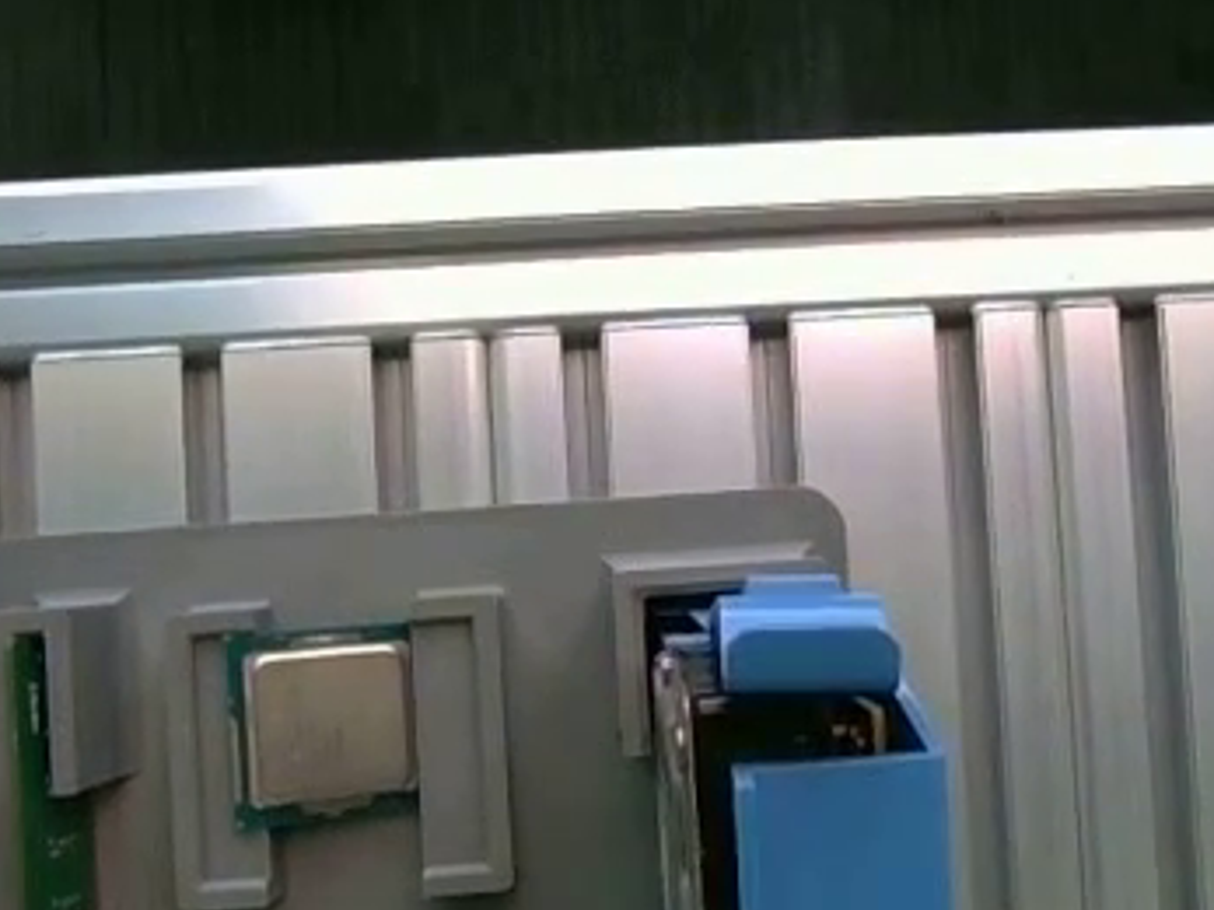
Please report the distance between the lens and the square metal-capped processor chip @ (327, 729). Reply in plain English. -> The distance between the lens and the square metal-capped processor chip @ (327, 729) is 26.9 cm.
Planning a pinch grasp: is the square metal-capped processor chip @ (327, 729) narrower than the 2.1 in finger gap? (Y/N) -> Y
